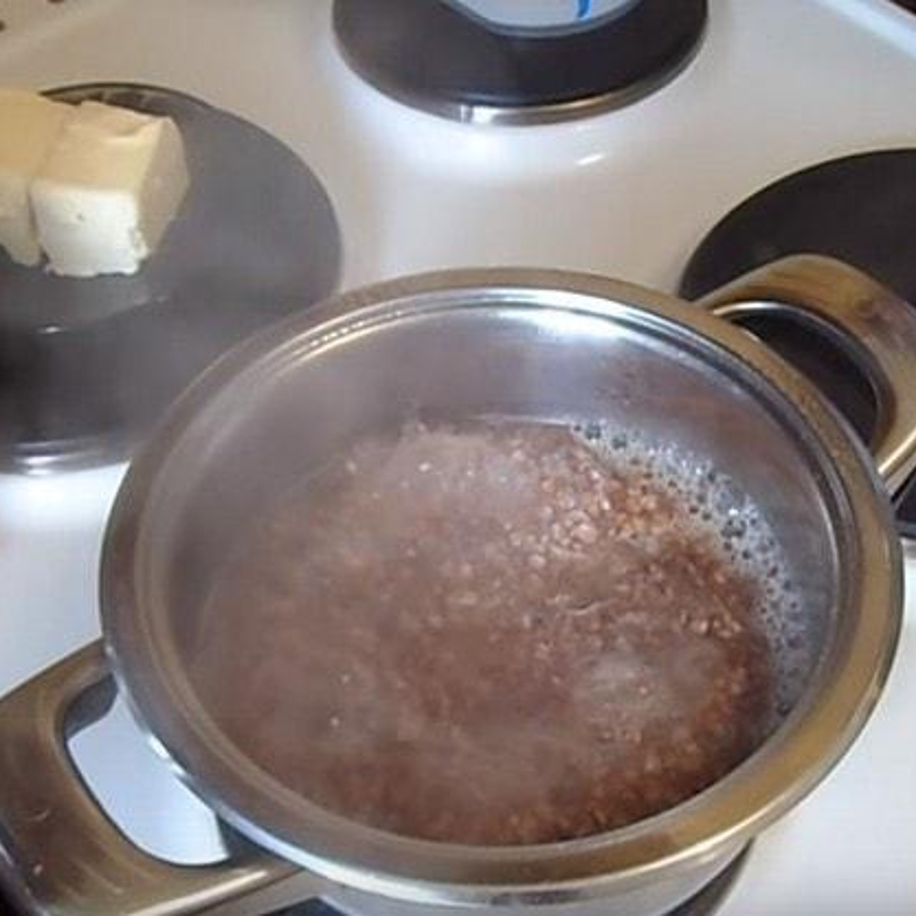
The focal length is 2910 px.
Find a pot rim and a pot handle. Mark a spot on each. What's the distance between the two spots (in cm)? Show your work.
Pot rim: pixel (537, 862), depth ≈ 69.5 cm
Pot handle: pixel (866, 343), depth ≈ 82.1 cm
Difference across the image ≈ 16.3 cm
Depth difference = 82.1 - 69.5 = 12.6 cm
Total distance = √(difference across the image² + depth difference²) = √(16.3² + 12.6²) = 20.6 cm
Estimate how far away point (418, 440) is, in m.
0.854
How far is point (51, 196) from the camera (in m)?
0.878
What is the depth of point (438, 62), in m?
0.992
